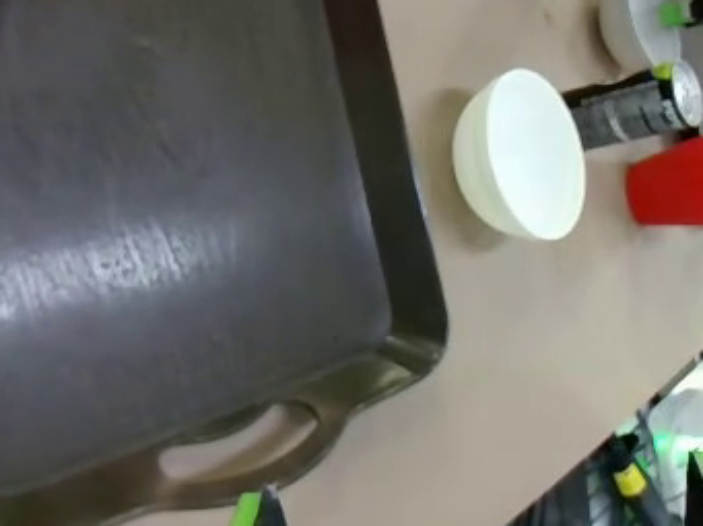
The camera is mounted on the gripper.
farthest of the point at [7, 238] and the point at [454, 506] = point at [454, 506]
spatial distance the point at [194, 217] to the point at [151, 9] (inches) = 4.1
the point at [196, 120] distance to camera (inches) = 14.2
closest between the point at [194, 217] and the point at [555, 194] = point at [194, 217]
